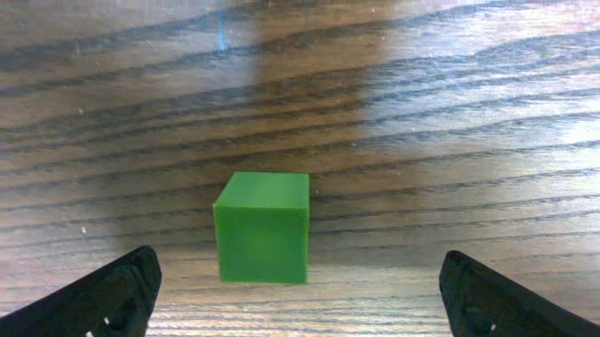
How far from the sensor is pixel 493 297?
0.242 ft

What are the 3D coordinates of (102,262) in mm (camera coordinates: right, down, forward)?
(-77, 36, 120)

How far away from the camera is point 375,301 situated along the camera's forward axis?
125 mm

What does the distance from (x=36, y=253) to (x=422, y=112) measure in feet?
0.502

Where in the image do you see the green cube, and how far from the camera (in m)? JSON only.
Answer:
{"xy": [261, 227], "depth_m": 0.084}

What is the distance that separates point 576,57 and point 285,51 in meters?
0.089

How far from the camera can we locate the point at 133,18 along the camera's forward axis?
9.1cm

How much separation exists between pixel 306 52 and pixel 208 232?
0.073m

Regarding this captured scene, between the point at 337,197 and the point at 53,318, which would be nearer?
the point at 53,318

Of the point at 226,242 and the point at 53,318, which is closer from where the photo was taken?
the point at 53,318

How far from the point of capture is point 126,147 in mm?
105

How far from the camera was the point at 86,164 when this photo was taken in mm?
107

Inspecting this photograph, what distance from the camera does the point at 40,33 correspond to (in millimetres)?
93

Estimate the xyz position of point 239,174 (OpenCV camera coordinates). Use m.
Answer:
(-0.020, 0.001, 0.105)

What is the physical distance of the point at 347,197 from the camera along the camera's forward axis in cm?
11.0

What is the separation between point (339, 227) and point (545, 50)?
0.086 metres

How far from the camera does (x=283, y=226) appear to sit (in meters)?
0.084
